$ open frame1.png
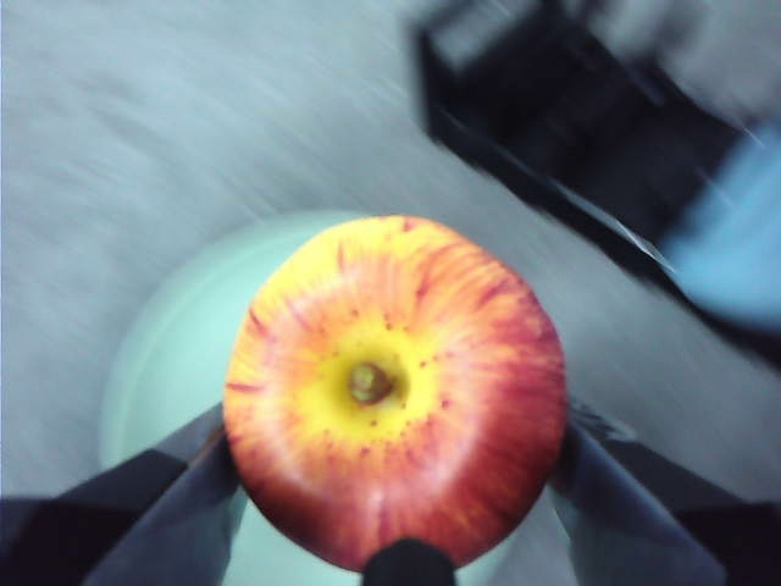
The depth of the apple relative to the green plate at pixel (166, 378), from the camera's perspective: closer.
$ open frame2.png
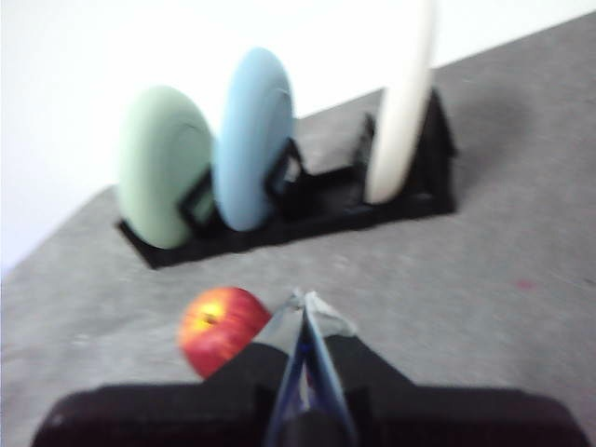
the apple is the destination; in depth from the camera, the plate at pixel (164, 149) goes closer
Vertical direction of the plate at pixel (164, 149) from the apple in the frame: up
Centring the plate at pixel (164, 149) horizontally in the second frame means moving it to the right.
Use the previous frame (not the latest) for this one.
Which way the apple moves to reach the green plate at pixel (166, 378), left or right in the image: left.
